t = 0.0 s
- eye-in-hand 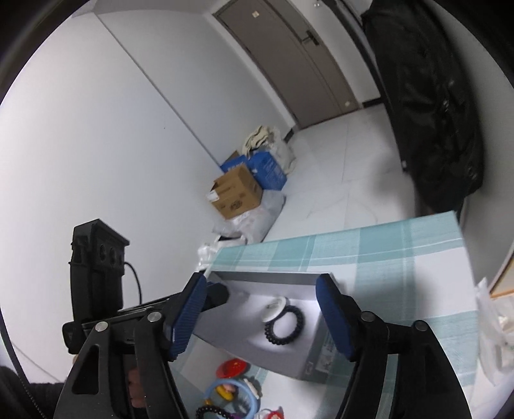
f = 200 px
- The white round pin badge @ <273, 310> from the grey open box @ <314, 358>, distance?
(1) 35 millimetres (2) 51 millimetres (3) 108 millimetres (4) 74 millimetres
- (3)
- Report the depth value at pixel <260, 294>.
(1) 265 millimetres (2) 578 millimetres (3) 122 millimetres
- (1)
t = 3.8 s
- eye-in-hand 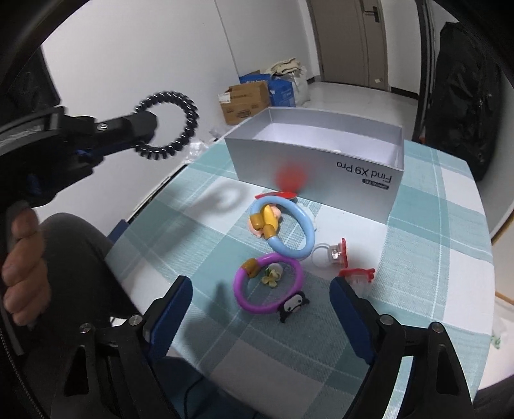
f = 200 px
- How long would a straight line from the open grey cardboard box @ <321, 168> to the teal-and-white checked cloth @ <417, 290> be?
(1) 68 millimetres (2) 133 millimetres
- (2)
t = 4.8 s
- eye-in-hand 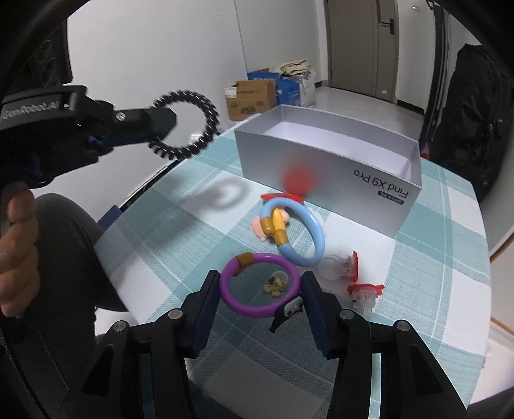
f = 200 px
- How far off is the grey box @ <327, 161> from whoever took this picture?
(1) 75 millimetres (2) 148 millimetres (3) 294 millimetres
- (2)
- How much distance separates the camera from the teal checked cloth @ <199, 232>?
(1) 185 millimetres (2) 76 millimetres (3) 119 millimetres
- (1)
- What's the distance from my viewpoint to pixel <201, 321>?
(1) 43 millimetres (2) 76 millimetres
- (2)
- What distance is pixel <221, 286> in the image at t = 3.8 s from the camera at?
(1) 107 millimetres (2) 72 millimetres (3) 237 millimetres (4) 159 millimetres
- (4)
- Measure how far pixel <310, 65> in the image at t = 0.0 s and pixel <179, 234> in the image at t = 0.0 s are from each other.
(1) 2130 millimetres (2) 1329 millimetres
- (1)
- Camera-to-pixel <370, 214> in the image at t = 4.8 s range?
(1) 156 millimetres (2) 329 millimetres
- (1)
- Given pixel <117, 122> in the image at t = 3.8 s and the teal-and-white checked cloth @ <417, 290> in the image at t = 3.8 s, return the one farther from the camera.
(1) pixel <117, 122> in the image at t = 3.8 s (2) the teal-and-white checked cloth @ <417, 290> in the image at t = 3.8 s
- (2)
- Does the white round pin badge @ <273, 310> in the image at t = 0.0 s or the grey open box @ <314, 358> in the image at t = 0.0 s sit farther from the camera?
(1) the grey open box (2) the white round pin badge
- (2)
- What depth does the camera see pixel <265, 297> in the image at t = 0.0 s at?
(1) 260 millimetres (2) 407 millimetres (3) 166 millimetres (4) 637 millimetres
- (1)
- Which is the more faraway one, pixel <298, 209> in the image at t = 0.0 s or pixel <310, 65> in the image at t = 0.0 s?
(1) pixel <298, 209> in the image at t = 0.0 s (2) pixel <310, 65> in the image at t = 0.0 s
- (2)
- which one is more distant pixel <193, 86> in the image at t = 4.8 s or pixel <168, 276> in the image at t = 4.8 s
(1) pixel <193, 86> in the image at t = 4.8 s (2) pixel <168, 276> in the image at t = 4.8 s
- (1)
